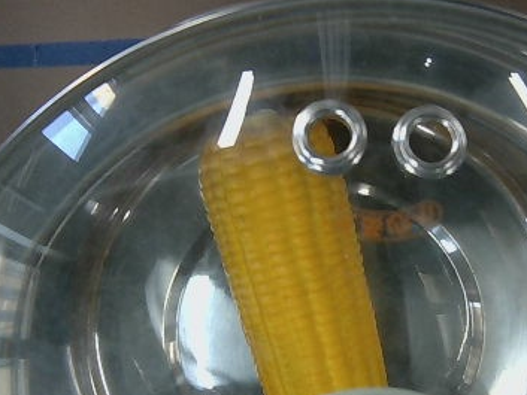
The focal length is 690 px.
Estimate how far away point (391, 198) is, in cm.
26.9
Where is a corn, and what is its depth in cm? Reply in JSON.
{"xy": [281, 218], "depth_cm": 22.5}
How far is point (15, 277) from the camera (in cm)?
20.1
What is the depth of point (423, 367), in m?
0.291
